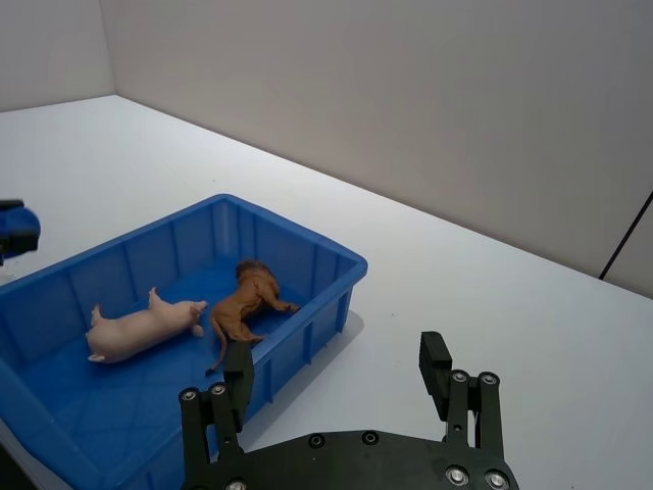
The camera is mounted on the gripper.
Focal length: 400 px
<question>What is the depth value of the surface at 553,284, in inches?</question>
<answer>Roughly 17.7 inches.</answer>
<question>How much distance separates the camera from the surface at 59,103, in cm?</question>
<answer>Roughly 77.6 centimeters.</answer>
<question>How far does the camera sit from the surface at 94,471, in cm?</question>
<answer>Roughly 18.5 centimeters.</answer>
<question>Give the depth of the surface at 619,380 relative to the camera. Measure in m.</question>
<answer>Roughly 0.347 meters.</answer>
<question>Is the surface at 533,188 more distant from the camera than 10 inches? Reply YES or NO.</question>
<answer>YES.</answer>
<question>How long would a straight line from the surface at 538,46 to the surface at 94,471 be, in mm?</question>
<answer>Roughly 510 millimeters.</answer>
